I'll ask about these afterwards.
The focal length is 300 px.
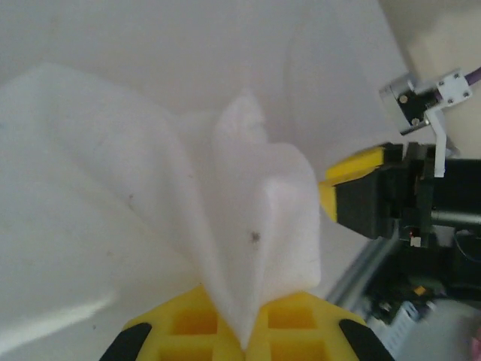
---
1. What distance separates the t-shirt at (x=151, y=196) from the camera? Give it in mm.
approximately 257 millimetres
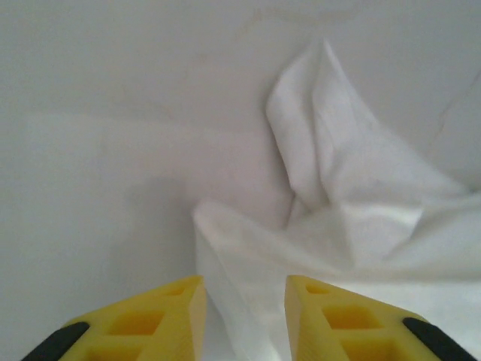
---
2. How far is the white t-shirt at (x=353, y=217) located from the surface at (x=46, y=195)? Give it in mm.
approximately 154 millimetres
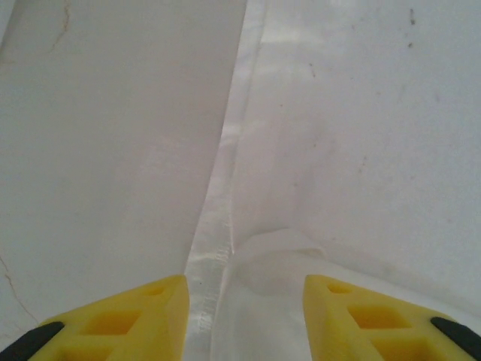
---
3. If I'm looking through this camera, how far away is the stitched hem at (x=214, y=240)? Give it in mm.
approximately 150 millimetres
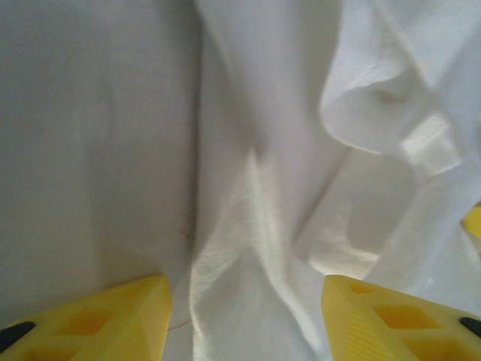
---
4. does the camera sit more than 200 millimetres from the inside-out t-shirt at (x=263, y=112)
no
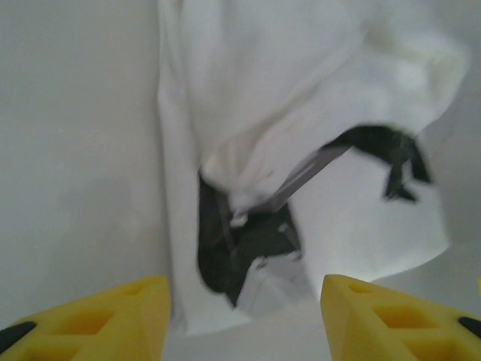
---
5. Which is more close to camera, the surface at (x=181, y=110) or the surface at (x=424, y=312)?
the surface at (x=424, y=312)
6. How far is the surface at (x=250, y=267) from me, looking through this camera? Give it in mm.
approximately 167 millimetres
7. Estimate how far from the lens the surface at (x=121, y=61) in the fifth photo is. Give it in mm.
approximately 162 millimetres
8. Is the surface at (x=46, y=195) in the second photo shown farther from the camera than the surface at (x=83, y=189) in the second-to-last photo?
yes
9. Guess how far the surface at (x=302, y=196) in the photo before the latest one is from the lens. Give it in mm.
approximately 109 millimetres
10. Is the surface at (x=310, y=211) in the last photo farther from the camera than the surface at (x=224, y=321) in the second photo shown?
yes
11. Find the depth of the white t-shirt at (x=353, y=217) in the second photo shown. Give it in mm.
approximately 147 millimetres
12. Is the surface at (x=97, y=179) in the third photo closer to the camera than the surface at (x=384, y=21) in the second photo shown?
yes
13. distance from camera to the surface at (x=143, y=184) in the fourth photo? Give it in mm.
approximately 75 millimetres
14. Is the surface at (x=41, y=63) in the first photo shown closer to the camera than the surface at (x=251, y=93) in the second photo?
no
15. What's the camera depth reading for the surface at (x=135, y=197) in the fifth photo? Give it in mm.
approximately 161 millimetres
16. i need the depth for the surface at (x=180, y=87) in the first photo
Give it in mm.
approximately 299 millimetres
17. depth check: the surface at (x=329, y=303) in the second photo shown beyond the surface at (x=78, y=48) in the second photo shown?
no
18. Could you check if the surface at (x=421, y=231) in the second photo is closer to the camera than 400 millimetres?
yes
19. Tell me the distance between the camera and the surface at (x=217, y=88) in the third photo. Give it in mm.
approximately 159 millimetres
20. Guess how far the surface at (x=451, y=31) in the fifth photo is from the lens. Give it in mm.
approximately 300 millimetres
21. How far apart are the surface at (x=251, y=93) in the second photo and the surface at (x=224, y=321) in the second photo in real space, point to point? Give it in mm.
approximately 129 millimetres
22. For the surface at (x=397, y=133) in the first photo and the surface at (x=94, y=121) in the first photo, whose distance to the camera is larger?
the surface at (x=397, y=133) in the first photo
